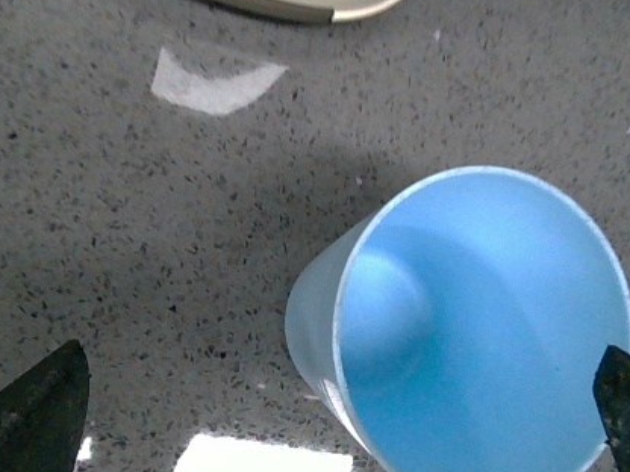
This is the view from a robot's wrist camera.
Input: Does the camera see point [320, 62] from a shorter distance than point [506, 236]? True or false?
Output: false
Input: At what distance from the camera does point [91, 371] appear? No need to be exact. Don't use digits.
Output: seven inches
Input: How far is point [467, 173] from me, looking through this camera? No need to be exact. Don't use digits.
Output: six inches
